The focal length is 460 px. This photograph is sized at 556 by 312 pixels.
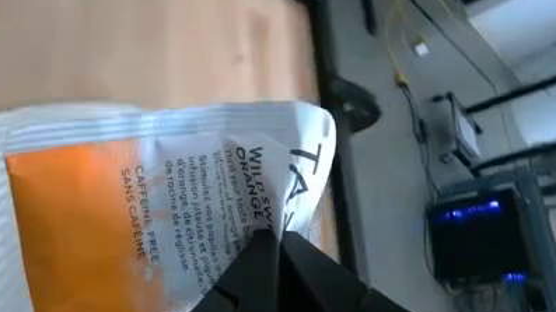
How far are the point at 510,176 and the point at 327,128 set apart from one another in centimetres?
280.0

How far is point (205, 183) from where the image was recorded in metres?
0.106

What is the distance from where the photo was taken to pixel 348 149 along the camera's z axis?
17.54 inches

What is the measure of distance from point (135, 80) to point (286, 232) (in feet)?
0.709

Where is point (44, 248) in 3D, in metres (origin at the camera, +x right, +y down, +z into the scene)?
(-0.054, 0.021, 0.101)

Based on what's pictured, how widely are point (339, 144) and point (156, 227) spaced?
1.135ft

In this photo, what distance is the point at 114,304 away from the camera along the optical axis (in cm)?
10.3

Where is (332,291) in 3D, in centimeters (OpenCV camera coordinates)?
(0.9, 2.2, 7.4)

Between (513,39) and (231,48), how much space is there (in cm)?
520.5

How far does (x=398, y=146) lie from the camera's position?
2.630 metres

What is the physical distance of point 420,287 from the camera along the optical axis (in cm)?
228.1

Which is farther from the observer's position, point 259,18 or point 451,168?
point 451,168

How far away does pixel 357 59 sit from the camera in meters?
2.589

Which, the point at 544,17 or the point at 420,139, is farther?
the point at 544,17

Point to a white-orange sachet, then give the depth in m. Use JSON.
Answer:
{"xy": [150, 228], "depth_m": 0.105}

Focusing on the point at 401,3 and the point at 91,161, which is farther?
the point at 401,3

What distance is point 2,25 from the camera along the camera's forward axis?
22.8 centimetres

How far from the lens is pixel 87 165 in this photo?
10.4cm
